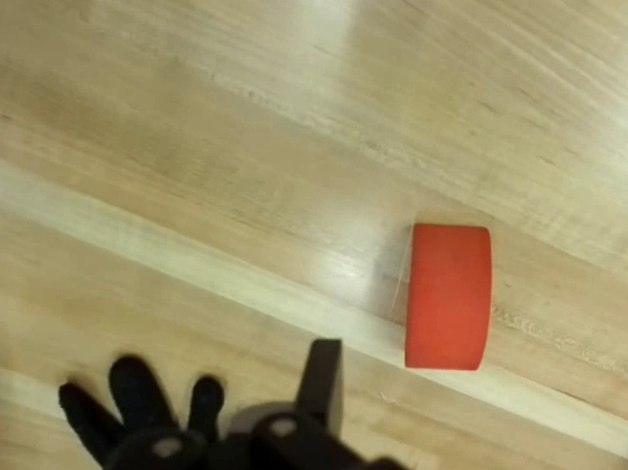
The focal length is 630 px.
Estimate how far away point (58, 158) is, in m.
0.292
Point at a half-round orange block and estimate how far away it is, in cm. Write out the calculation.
Location: (453, 262)
Edge pixels: (445, 368), (454, 226)
Span in the image = √((454 - 445)² + (368 - 226)²) = 142 px
Physical span ≈ 6.7 cm
Depth = focal length × physical span / span in the image = 630 × 6.7 / 142 = 29.7 cm
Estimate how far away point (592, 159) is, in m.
0.285
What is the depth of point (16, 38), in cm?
26.4
